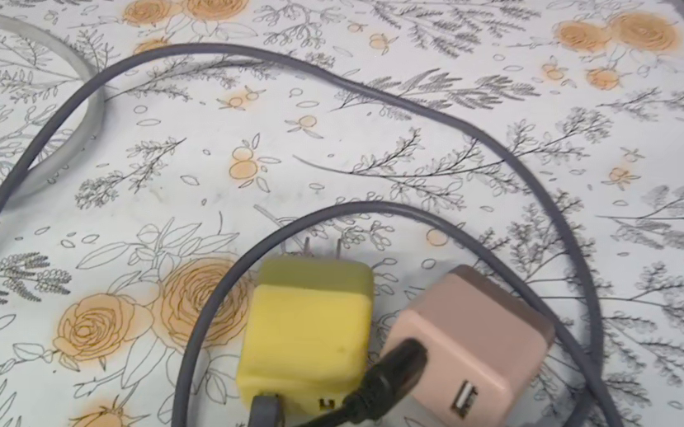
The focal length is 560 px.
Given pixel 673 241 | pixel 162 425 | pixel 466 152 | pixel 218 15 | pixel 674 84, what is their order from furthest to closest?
1. pixel 218 15
2. pixel 674 84
3. pixel 466 152
4. pixel 673 241
5. pixel 162 425

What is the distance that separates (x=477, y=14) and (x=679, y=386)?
224 mm

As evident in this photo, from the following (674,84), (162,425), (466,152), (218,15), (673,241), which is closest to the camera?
(162,425)

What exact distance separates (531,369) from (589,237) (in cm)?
8.5

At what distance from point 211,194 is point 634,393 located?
18.1 cm

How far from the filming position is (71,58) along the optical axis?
0.301 meters

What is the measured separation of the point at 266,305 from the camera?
0.185m

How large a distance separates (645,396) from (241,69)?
235mm

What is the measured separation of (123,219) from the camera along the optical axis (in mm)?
238

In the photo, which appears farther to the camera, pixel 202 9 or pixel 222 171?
pixel 202 9

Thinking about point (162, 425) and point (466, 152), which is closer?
point (162, 425)

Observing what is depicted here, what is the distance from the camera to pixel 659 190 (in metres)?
0.248

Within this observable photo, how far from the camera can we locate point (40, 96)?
0.287m

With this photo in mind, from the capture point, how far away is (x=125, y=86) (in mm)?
291

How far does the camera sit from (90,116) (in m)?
0.266

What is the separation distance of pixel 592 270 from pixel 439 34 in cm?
16.2

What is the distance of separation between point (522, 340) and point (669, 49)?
0.751ft

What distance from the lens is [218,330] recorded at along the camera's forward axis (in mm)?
208

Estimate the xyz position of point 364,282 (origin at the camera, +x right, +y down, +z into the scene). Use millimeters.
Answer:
(8, 22, 190)

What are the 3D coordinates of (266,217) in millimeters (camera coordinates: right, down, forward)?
(-32, 1, 239)

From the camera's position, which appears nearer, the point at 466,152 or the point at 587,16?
the point at 466,152

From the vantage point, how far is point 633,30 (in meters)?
0.323

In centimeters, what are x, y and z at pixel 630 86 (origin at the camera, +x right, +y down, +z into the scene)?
(15.5, -6.4, 29.2)
